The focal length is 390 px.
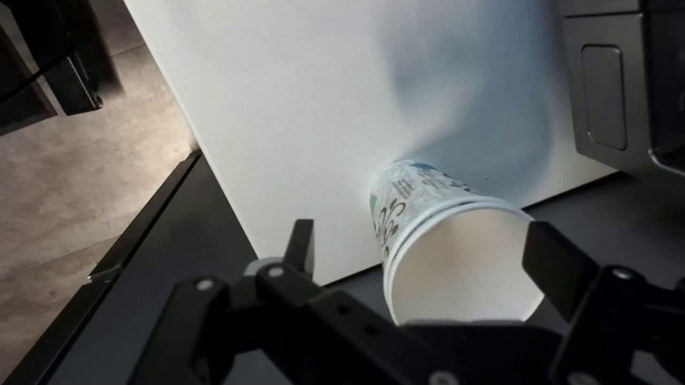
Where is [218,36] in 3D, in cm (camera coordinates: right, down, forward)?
(-8.2, -10.3, 25.6)

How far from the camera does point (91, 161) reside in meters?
1.138

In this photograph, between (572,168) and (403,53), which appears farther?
(572,168)

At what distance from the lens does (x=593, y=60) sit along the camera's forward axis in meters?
0.254

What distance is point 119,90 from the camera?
107.2 cm

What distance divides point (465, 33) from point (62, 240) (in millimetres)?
1368

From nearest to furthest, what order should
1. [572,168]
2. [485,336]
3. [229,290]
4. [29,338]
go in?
[485,336]
[229,290]
[572,168]
[29,338]

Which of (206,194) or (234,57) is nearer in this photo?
(234,57)

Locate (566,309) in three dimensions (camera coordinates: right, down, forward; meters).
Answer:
(0.074, 0.038, 0.131)

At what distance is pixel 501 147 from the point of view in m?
0.313

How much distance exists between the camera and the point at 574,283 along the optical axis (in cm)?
12.7

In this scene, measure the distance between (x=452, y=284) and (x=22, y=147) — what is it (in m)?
1.325

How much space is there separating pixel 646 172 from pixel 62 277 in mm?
1517

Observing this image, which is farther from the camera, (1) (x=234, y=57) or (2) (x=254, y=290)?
(1) (x=234, y=57)

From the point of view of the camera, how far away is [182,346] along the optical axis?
0.085m

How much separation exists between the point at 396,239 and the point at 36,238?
1.396 m

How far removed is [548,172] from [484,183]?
0.184ft

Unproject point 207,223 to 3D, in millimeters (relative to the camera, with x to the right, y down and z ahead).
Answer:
(-208, 45, 596)

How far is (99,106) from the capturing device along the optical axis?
1.026 metres

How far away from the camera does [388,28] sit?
0.269 metres

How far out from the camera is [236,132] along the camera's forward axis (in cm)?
27.9

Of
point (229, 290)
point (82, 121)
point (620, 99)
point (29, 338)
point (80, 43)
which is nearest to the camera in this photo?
point (229, 290)

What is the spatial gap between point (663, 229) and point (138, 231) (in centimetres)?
70.4
